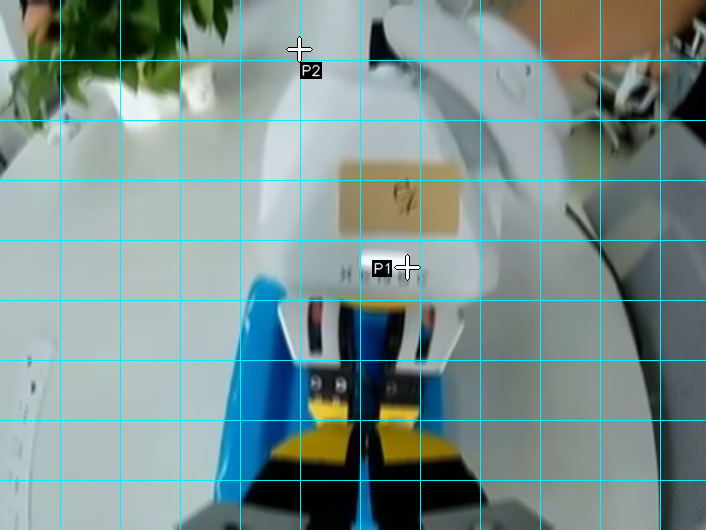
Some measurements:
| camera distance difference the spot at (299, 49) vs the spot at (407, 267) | 546 millimetres |
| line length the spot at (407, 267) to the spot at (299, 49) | 725 millimetres |
